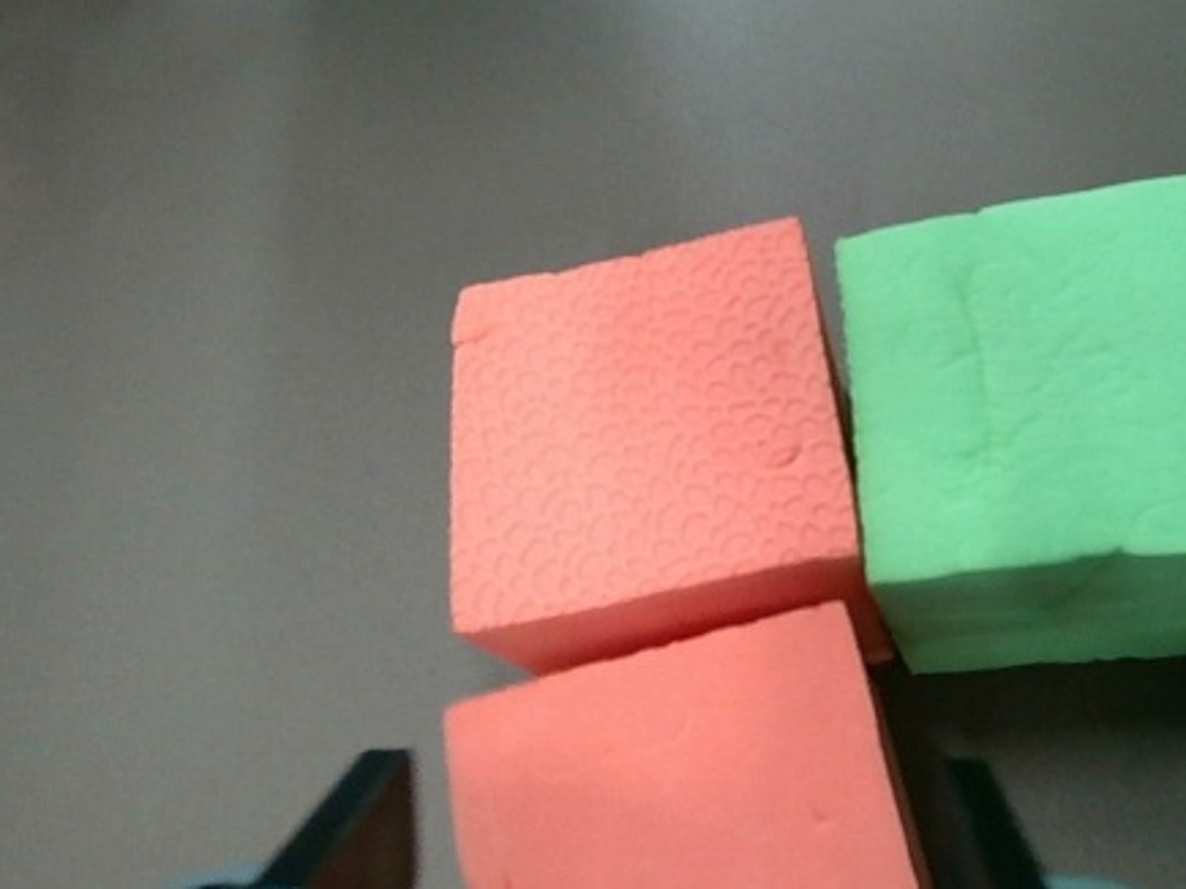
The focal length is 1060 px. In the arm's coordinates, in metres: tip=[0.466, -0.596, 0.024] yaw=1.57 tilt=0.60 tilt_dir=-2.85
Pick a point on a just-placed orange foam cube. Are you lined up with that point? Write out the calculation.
Just-placed orange foam cube: at (680, 876)
Where the gripper would land if lowered vertically: (675, 826)
Error right in the picture ~ 0.008 m
Error up in the picture ~ -0.010 m
Picture right, in the arm's axes = (cos(yaw), sin(yaw)) = (cos(1.57), sin(1.57)) = (0.001, 1.000)
Picture up, in the arm's axes = (-sin(yaw), cos(yaw)) = (-1.000, 0.001)
Move = error right * picture right + error up * picture up = 0.008 * (0.001, 1.000) + (-0.010) * (-1.000, 0.001) = (0.010, 0.008) m
Target = tip + move = (0.466, -0.596) + (0.010, 0.008) = (0.476, -0.588) m
Distance to move = sqrt(0.010**2 + 0.008**2) = 0.013 m
Lined up (within 0.02 m)? 0.013 < 0.02, so yes
